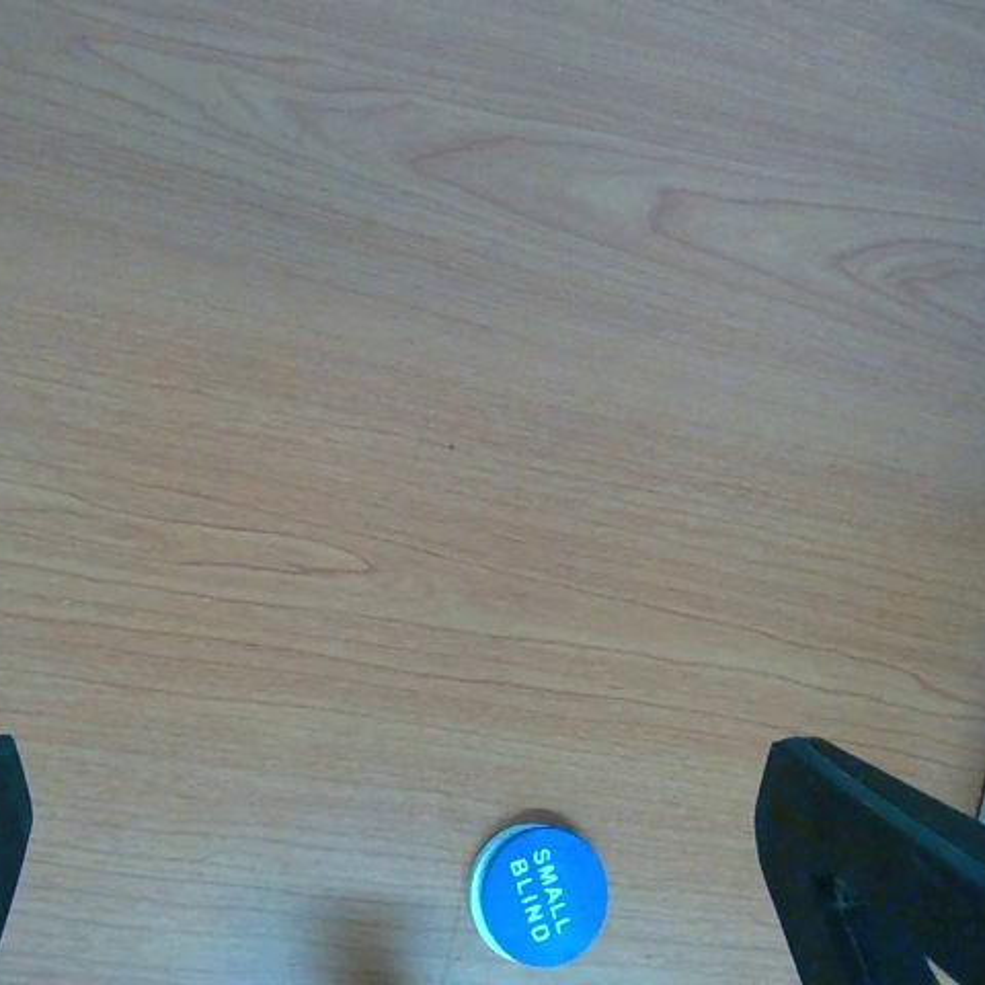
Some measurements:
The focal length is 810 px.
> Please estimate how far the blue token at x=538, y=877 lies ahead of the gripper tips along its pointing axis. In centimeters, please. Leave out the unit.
12.9
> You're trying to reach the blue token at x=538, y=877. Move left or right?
right
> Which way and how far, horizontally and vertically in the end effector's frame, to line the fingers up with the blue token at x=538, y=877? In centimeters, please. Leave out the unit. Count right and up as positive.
(5.3, -17.1)
